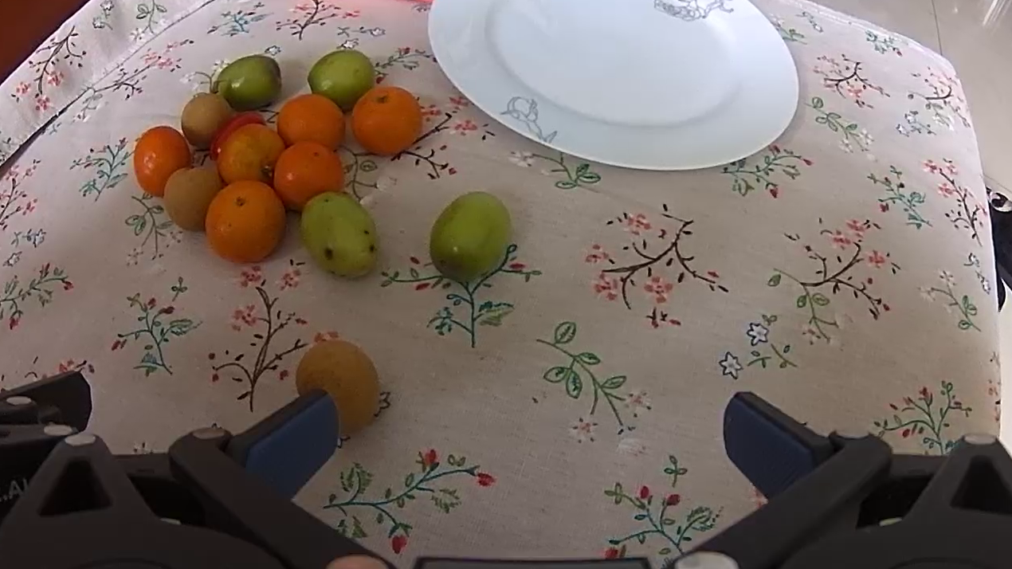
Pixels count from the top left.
If I exchange the positions of the brown fruit at (190,190) and the green fruit at (469,237), which way does the green fruit at (469,237) travel in this photo, left or right? Answer: left
After a horizontal mirror of the image, is the brown fruit at (190,190) found to the right or left of the green fruit at (469,237)? Answer: right
